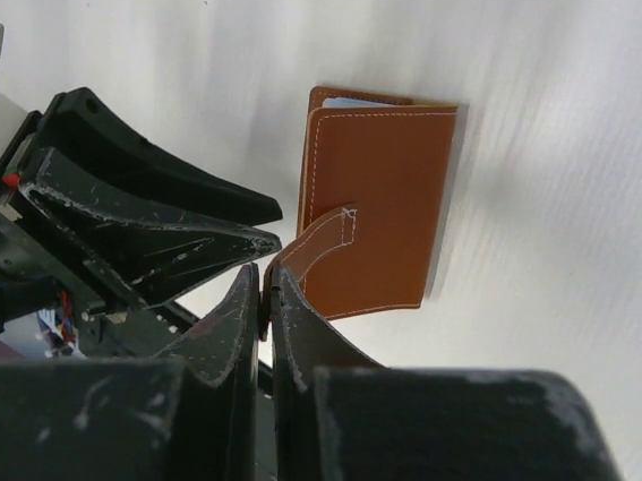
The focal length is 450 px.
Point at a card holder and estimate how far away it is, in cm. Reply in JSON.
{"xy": [374, 161], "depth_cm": 19.5}
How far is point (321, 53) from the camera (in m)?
0.247
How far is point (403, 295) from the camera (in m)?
0.225
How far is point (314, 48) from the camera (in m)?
0.249
